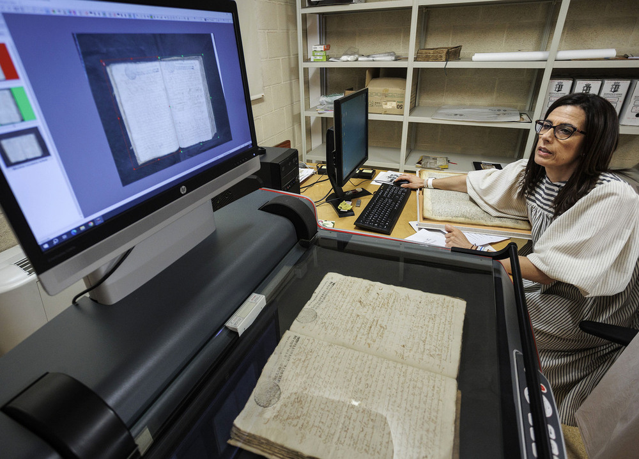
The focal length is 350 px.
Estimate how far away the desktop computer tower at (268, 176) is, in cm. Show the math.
Opposite edges: (212, 199), (299, 181)
Physical size: about 36.1 cm
Size in the image = sqrt((299 - 212)^2 + (199 - 181)^2) = 89 px
Depth = focal length * physical size / size in the image = 350 * 36.1 / 89 = 142.0 cm
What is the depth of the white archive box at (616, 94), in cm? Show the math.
Opposite edges: (630, 79), (617, 114)
Physical size: about 20.9 cm
Size in the image = sqrt((630 - 617)^2 + (114 - 79)^2) = 37 px
Depth = focal length * physical size / size in the image = 350 * 20.9 / 37 = 197.7 cm
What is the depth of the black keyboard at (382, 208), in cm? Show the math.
Opposite edges: (397, 183), (371, 231)
Physical size: about 23.1 cm
Size in the image = sqrt((397 - 371)^2 + (231 - 183)^2) = 55 px
Depth = focal length * physical size / size in the image = 350 * 23.1 / 55 = 147.0 cm
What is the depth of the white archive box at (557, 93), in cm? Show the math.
Opposite edges: (551, 78), (545, 111)
Physical size: about 19.4 cm
Size in the image = sqrt((551 - 545)^2 + (111 - 78)^2) = 34 px
Depth = focal length * physical size / size in the image = 350 * 19.4 / 34 = 199.7 cm
